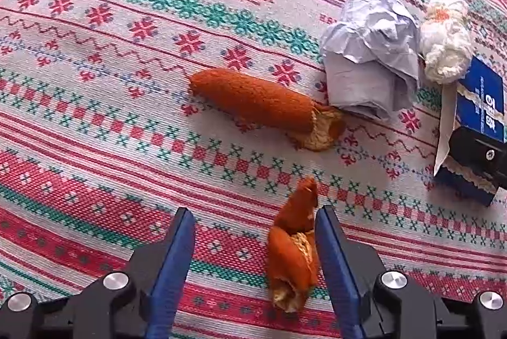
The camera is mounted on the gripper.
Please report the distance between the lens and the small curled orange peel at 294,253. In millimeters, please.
About 139 millimeters.
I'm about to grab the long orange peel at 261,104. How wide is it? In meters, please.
About 0.023 meters.
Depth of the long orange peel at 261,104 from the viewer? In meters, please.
About 0.162 meters.
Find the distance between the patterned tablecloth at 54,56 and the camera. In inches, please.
About 6.3 inches.
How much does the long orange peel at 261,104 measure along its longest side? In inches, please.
About 3.2 inches.
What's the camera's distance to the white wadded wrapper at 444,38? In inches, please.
About 7.1 inches.
